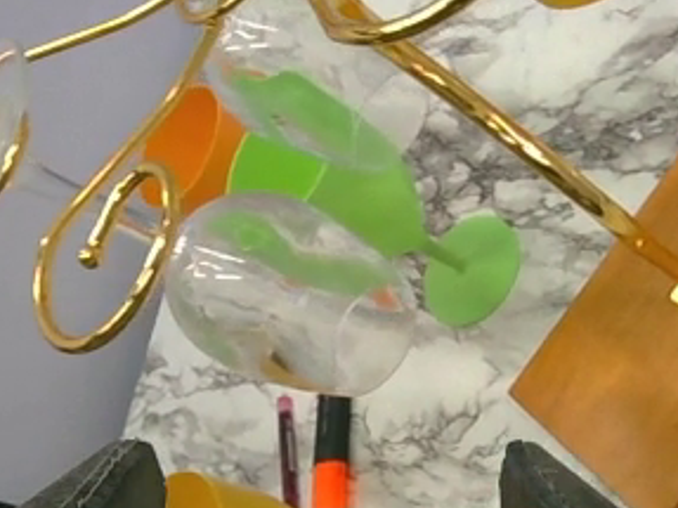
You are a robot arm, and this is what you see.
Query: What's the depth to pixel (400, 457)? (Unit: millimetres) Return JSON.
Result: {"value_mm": 577}
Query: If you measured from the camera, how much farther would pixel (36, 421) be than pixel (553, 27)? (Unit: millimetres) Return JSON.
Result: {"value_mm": 195}
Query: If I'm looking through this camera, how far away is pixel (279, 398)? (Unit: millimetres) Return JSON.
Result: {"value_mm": 678}
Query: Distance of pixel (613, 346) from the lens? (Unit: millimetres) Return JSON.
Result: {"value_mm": 474}
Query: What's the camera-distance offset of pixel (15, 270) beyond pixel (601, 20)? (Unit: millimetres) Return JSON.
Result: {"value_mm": 221}
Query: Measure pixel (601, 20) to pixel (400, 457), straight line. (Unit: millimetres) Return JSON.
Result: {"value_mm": 302}
